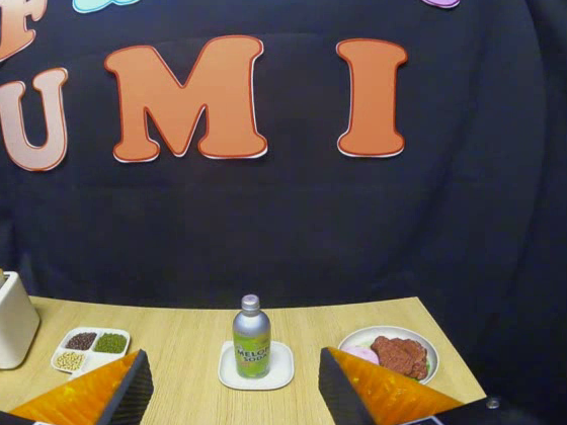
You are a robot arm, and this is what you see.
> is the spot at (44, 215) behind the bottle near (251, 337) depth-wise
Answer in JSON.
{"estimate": true}
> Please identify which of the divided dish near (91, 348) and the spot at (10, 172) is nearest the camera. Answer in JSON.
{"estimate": "divided dish near (91, 348)"}
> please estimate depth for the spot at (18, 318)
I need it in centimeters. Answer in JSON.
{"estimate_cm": 49.0}
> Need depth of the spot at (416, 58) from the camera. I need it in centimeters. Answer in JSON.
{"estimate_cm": 59.8}
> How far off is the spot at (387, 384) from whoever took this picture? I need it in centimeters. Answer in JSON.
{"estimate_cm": 10.2}
